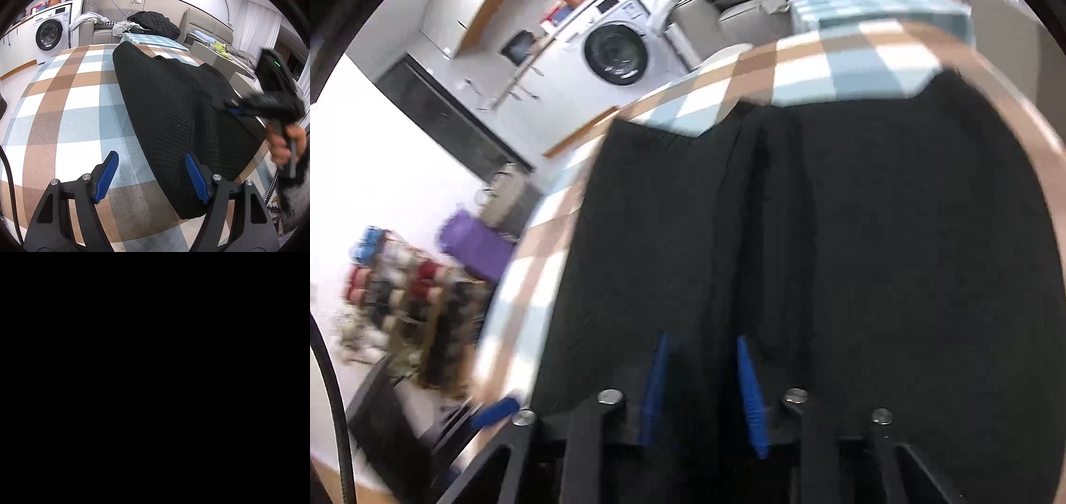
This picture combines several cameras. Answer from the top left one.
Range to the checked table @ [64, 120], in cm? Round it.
16 cm.

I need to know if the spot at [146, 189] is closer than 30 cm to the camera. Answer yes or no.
Yes.

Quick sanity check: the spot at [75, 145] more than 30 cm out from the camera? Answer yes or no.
No.

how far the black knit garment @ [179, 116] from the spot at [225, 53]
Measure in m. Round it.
1.02 m.

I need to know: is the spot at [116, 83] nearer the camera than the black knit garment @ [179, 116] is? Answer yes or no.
No.

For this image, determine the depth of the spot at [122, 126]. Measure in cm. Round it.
18 cm.

